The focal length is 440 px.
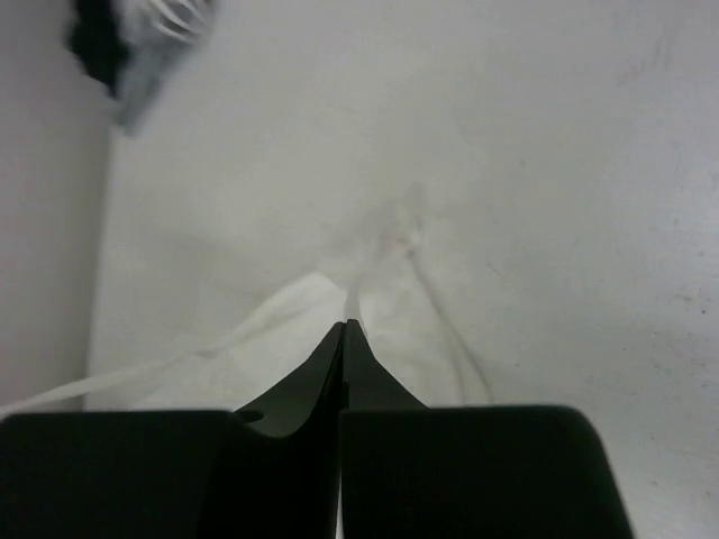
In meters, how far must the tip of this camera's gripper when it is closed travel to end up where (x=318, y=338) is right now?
0.21

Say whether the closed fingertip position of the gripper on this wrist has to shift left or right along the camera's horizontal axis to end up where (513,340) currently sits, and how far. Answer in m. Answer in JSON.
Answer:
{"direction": "right", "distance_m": 0.093}

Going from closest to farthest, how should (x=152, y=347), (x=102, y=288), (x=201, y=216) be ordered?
(x=201, y=216)
(x=152, y=347)
(x=102, y=288)

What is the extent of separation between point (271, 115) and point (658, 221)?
0.32 metres

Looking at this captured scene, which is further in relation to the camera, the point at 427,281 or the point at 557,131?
the point at 427,281

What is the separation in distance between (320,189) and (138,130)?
34.9cm

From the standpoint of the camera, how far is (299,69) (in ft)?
1.26

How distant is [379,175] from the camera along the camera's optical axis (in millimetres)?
323

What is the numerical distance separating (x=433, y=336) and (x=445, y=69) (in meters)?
0.18

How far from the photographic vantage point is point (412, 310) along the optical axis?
29.8 cm

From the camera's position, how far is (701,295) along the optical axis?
203 millimetres

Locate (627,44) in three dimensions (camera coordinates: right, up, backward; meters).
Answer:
(0.139, 0.120, -0.228)

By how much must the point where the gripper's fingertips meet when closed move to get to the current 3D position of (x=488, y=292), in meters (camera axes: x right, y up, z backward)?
(0.081, 0.008, -0.118)

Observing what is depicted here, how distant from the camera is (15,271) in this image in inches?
21.86

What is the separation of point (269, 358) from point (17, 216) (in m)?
0.41

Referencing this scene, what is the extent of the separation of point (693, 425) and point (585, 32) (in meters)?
0.21

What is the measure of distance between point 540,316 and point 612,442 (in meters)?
0.07

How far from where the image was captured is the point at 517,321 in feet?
0.84

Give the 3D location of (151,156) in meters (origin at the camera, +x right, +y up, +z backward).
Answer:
(-0.262, 0.146, -0.547)

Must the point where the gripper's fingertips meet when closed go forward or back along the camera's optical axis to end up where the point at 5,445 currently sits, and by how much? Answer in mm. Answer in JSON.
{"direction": "back", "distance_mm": 116}

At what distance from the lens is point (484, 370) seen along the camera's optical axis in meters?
0.27

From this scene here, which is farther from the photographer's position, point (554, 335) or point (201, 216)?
point (201, 216)

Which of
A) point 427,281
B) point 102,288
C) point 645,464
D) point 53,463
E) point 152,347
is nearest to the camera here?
point 53,463

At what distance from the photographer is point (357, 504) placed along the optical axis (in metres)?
0.03

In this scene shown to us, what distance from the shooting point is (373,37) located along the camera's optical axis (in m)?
0.33

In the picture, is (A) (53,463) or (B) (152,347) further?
(B) (152,347)

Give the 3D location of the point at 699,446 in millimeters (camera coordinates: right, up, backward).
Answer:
(155, -79, -200)
